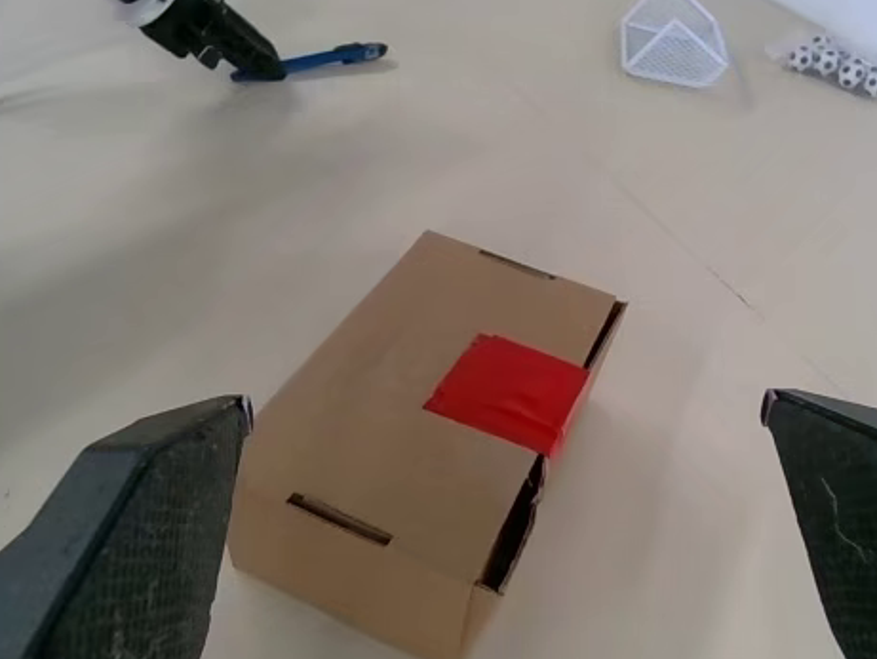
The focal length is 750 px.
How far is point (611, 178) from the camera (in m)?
0.482
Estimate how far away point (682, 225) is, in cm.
45.3
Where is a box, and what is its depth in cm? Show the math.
Location: (396, 461)
Endpoints: (289, 380), (541, 487)
Apparent size = sqrt((541 - 289)^2 + (487 - 380)^2) = 274 px
Real size: about 9.2 cm
Depth = focal length * real size / apparent size = 750 * 9.2 / 274 = 25.2 cm
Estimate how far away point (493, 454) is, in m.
0.235
